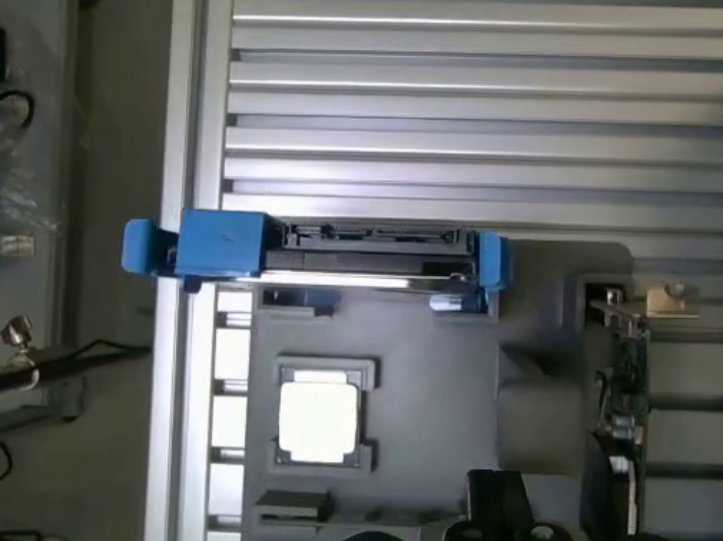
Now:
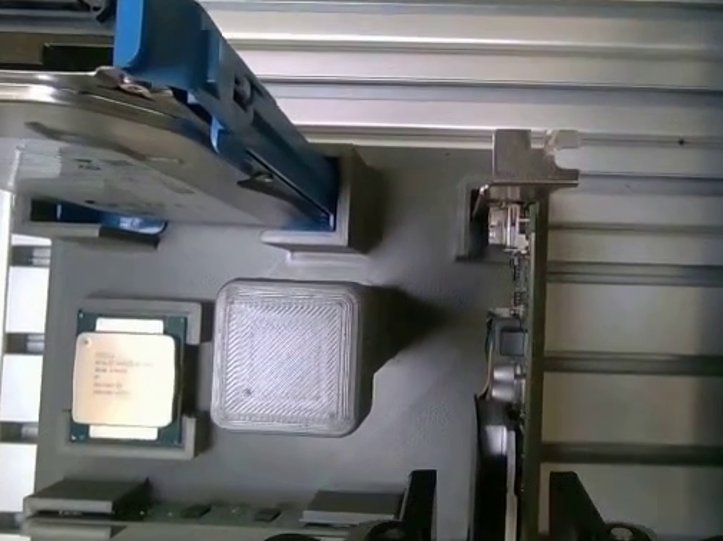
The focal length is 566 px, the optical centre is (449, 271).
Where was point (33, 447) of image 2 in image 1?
[240, 466]
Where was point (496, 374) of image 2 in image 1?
[616, 421]
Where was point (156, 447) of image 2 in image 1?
[342, 467]
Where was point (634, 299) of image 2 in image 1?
[694, 354]
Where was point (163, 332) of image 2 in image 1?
[346, 382]
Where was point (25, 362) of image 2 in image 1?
[228, 402]
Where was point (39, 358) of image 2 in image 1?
[243, 399]
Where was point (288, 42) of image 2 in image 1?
[428, 155]
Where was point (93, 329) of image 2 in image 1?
[293, 380]
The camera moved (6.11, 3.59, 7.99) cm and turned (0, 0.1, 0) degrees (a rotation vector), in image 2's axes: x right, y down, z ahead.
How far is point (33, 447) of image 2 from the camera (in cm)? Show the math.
Match in image 1: (240, 466)
Lens distortion: small
Corrected for the turn = (240, 466) rotated by (0, -0.1, 0) degrees = (239, 466)
Shift in x = 239 − 33 = 206 px
Pixels from centre = 239 − 449 = -210 px
Depth = (focal length × move right − pixels from centre × move ahead) ÷ shift = (566 × 6.11 − (-210) × 7.99) ÷ 206 = (3458.26 − (-1677.9)) ÷ 206 = 5136.16 ÷ 206 = 24.9 cm
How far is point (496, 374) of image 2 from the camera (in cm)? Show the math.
Match in image 1: (616, 421)
Lens distortion: small
Corrected for the turn = (616, 421) rotated by (0, -0.1, 0) degrees = (615, 421)
Shift in x = 615 − 496 = 119 px
Pixels from centre = 615 − 449 = 166 px
Depth = (focal length × move right − pixels from centre × move ahead) ÷ shift = (566 × 6.11 − 166 × 7.99) ÷ 119 = (3458.26 − 1326.34) ÷ 119 = 2131.92 ÷ 119 = 17.9 cm
